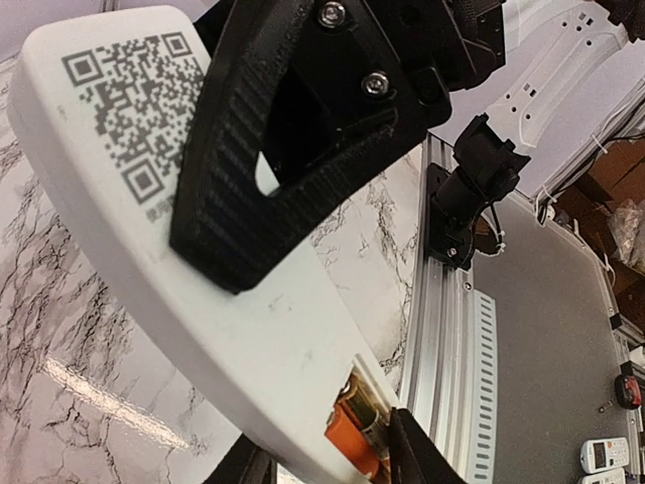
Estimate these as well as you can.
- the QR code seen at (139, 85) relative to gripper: 3.0 cm left; 9.2 cm up; 1.5 cm back.
